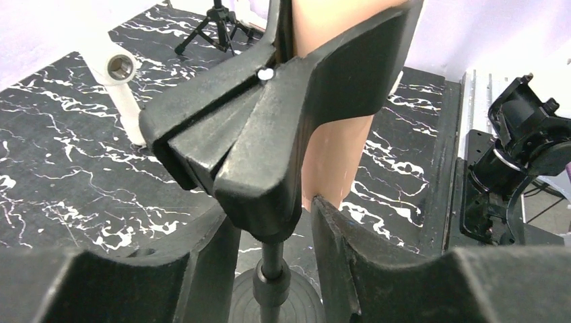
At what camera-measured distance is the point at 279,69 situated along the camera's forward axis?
75mm

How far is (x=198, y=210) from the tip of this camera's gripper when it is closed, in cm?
24.0

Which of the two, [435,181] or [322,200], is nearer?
[322,200]

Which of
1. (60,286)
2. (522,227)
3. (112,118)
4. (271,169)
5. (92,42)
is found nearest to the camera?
(60,286)

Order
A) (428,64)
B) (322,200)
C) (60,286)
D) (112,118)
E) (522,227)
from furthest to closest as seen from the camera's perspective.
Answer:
(428,64)
(112,118)
(522,227)
(322,200)
(60,286)

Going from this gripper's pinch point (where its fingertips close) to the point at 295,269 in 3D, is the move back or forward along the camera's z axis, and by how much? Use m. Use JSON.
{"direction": "forward", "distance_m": 0.172}

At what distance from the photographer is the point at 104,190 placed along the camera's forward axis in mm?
378

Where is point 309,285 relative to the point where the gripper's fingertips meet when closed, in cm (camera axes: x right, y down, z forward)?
(3.4, 11.2, 16.1)

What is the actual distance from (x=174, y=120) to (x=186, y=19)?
72.9 cm

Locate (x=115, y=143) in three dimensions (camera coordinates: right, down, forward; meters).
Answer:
(-0.245, -0.031, 0.429)

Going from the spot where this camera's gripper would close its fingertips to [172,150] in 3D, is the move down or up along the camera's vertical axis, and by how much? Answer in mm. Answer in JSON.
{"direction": "up", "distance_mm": 21}

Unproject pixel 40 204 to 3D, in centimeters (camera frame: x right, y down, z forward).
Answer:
(-30.1, 5.1, 36.0)

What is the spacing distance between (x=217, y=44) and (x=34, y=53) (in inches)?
13.21

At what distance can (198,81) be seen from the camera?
0.08 meters

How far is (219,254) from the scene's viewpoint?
9.7cm

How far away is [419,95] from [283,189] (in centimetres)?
55.4

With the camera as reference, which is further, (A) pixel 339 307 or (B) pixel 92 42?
(B) pixel 92 42

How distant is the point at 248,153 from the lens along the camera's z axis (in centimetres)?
6.3

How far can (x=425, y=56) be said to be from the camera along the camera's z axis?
589 mm

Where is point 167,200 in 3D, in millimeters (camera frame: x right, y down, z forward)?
(-144, 47, 371)

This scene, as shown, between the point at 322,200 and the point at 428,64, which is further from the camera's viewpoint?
the point at 428,64

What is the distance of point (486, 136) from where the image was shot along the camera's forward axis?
0.46 metres

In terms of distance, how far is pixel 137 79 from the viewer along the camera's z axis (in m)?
0.53

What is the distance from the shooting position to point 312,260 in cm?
32.9

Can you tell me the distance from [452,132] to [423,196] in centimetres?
16.1

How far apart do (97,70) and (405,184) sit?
0.40 meters

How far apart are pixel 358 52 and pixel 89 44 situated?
31.6 centimetres
